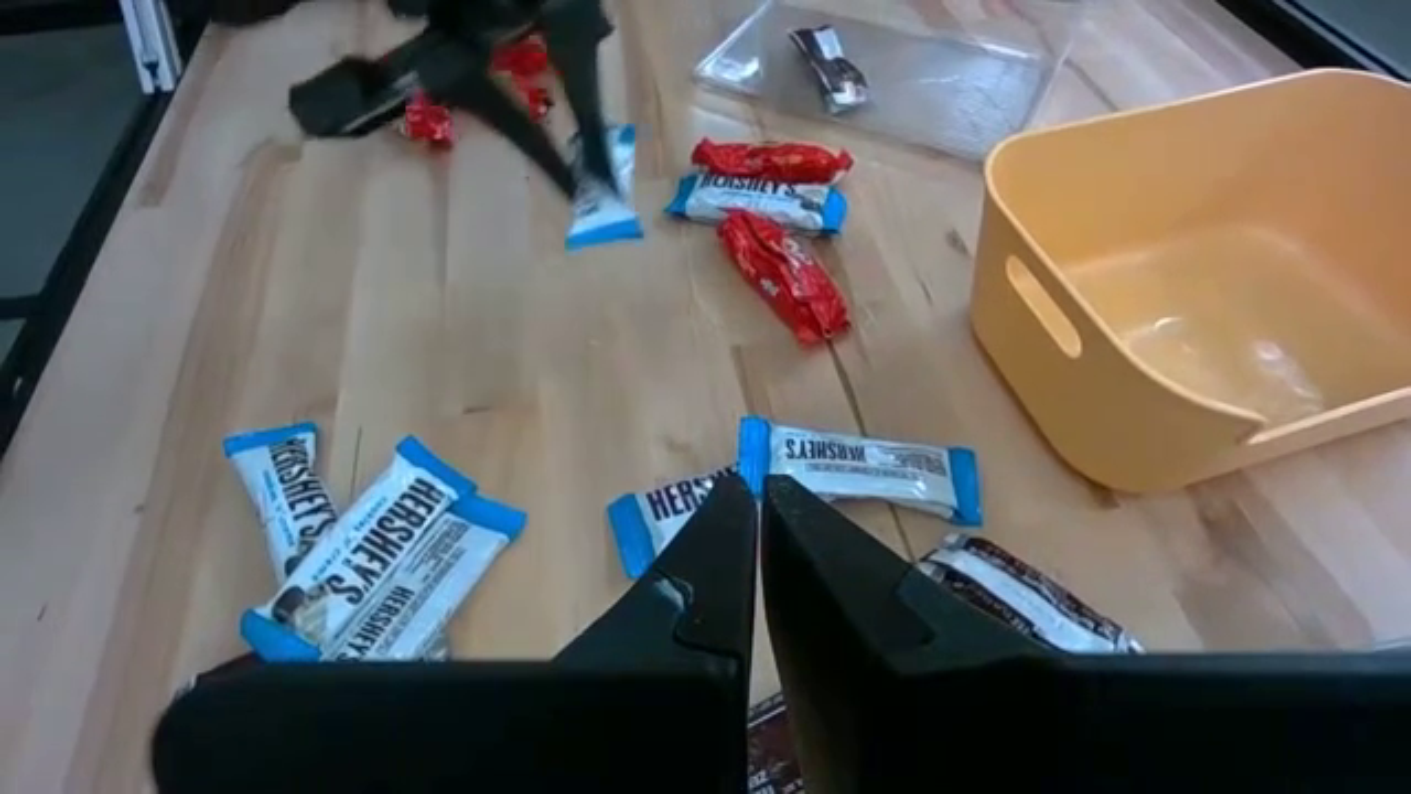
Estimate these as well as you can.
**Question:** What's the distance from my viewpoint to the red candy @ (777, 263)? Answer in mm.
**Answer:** The red candy @ (777, 263) sits about 339 millimetres away.

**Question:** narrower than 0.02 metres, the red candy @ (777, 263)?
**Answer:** nope

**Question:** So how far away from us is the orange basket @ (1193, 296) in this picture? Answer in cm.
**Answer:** 33.3 centimetres, roughly.

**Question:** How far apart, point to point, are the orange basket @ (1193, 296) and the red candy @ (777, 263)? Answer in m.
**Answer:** Just about 0.195 metres.

